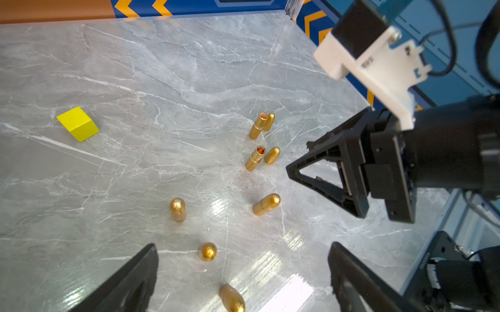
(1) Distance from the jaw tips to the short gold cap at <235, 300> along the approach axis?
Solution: Looks like 1.2 in.
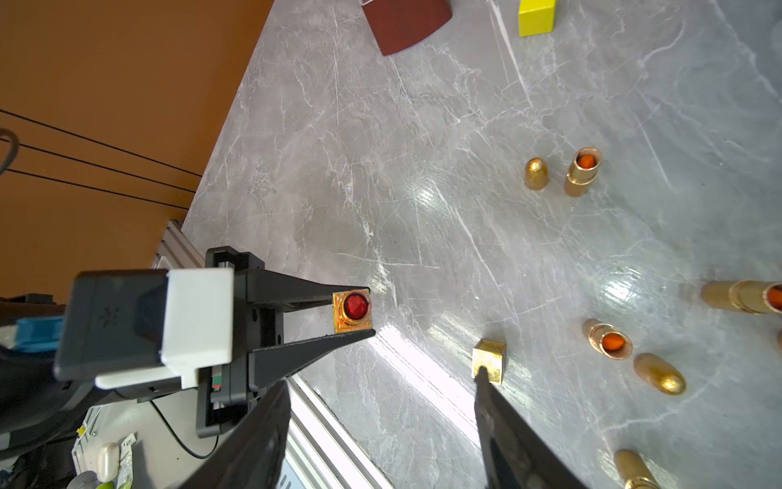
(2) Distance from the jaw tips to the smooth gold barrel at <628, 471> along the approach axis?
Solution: Looks like 1.6 in.
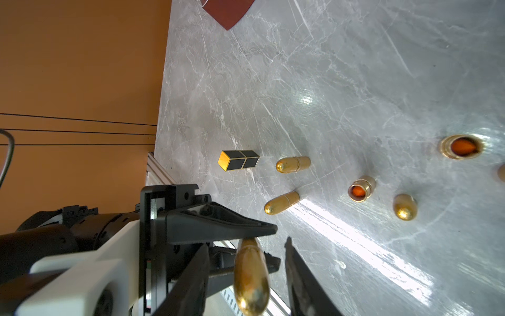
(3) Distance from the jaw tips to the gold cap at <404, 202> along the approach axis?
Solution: Looks like 2.9 in.
